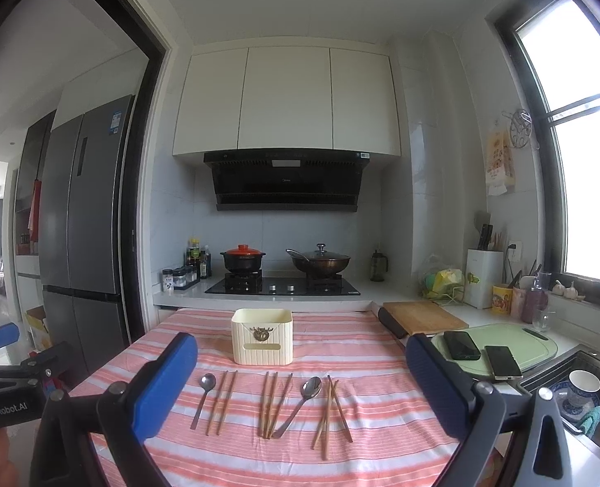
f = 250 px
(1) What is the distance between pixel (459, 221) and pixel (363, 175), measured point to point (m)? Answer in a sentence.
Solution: The vector from pixel (459, 221) to pixel (363, 175) has a length of 0.784 m.
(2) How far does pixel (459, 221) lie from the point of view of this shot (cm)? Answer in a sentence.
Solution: Pixel (459, 221) is at a depth of 102.3 cm.
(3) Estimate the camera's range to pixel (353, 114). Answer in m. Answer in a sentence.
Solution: The range from the camera to pixel (353, 114) is 1.251 m.
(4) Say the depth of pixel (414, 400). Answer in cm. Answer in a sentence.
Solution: Pixel (414, 400) has a depth from the camera of 42.6 cm.
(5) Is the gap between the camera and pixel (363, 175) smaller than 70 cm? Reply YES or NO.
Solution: NO
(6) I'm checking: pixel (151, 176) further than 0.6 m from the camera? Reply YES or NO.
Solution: YES
